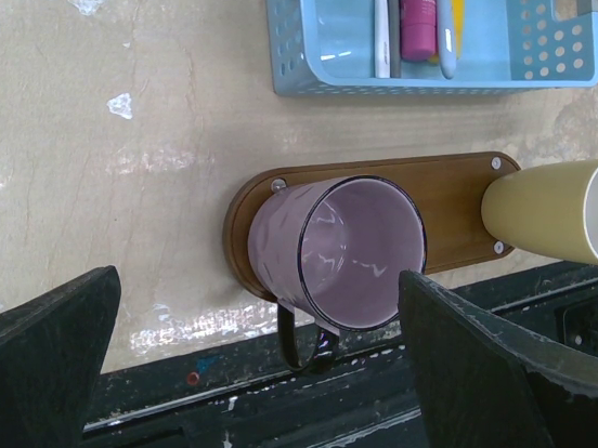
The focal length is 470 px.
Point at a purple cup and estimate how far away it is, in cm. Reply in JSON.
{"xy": [336, 233], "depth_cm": 34.3}
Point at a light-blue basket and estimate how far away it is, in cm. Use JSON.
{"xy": [528, 51], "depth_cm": 45.3}
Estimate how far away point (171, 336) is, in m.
0.335
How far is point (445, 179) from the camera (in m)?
0.406
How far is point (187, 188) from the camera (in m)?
0.338
